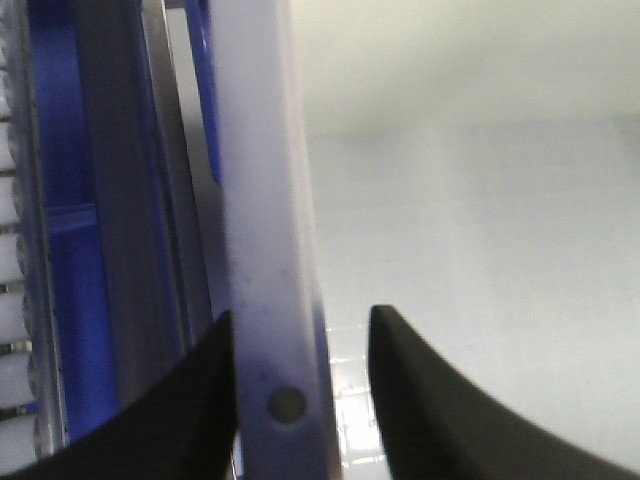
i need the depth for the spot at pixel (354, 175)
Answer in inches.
12.4 inches.
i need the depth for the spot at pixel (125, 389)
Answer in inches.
10.3 inches.
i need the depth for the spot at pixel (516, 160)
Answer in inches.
13.2 inches.
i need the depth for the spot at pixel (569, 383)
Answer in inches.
11.7 inches.
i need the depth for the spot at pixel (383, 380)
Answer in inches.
4.2 inches.
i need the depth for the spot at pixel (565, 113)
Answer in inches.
13.1 inches.
